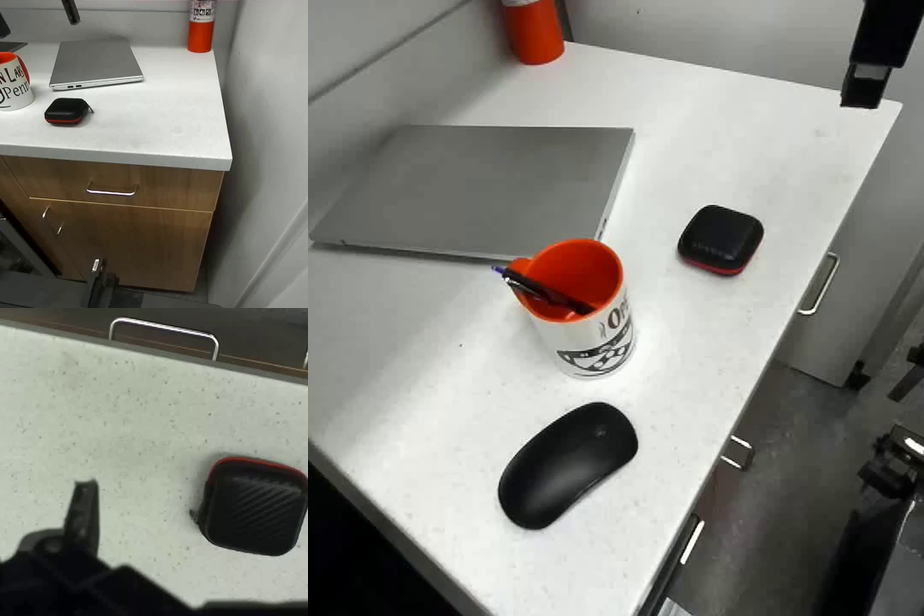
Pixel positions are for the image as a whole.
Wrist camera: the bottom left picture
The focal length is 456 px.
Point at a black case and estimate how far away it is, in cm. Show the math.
Pixel: (255, 510)
Edges: (203, 492), (304, 520)
Apparent size = sqrt((304 - 203)^2 + (520 - 492)^2) = 105 px
True size ≈ 7.6 cm
Distance = focal length * true size / apparent size = 456 * 7.6 / 105 = 33.0 cm
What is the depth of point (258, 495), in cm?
33.2
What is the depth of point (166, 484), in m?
0.367
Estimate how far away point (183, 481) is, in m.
0.364
